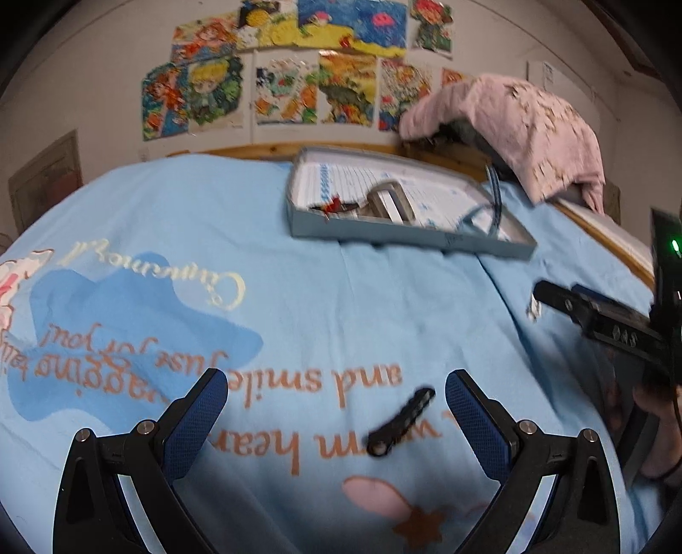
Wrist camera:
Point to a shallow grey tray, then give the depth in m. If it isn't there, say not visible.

(x=409, y=236), 0.276 m

